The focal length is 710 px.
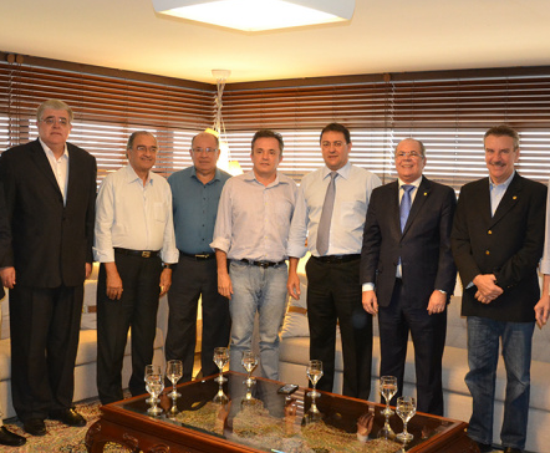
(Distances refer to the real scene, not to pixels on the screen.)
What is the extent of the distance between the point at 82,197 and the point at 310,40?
6.34 ft

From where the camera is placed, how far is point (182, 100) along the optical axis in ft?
23.5

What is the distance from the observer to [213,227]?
14.4 feet

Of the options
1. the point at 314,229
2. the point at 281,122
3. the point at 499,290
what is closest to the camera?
the point at 499,290

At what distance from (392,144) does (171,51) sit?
2.17 meters

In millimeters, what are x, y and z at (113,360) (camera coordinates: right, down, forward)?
(-977, 810, 4262)

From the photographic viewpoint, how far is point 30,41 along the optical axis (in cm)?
507

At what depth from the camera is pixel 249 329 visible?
4.20 m

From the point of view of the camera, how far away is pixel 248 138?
7.33 meters

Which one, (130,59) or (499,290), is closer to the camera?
(499,290)

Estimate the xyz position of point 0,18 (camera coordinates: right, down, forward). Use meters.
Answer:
(-1.69, -1.28, 4.31)

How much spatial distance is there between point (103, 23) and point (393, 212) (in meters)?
2.18

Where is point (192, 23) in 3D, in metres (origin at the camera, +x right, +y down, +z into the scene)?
(-0.48, -1.17, 4.04)

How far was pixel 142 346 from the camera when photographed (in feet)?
14.3

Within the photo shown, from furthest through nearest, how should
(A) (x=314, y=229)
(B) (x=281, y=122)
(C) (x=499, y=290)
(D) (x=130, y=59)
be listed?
(B) (x=281, y=122) > (D) (x=130, y=59) > (A) (x=314, y=229) > (C) (x=499, y=290)

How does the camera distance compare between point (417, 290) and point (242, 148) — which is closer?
point (417, 290)

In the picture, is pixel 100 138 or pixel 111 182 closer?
pixel 111 182

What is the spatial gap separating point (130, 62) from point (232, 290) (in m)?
2.78

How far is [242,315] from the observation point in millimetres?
4154

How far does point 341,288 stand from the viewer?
4043 millimetres

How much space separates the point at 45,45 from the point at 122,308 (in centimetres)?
223

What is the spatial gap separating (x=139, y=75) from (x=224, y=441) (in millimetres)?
4715

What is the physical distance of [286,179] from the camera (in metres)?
4.26
